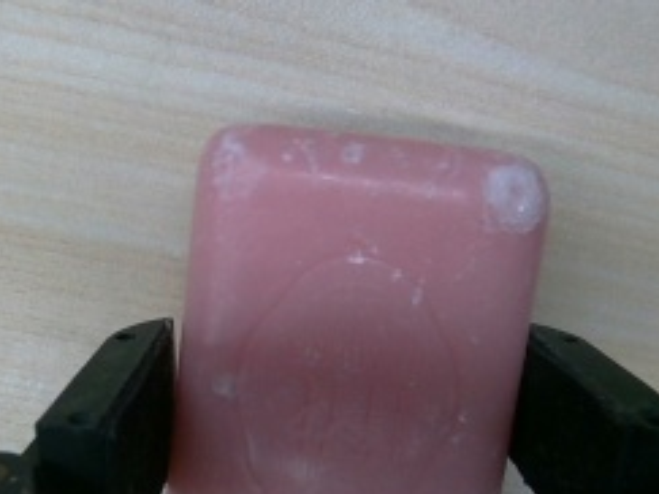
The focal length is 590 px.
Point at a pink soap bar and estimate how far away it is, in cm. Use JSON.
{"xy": [367, 240], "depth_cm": 8.0}
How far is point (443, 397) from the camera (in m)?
0.082
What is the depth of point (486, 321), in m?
0.081
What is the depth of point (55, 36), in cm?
11.2
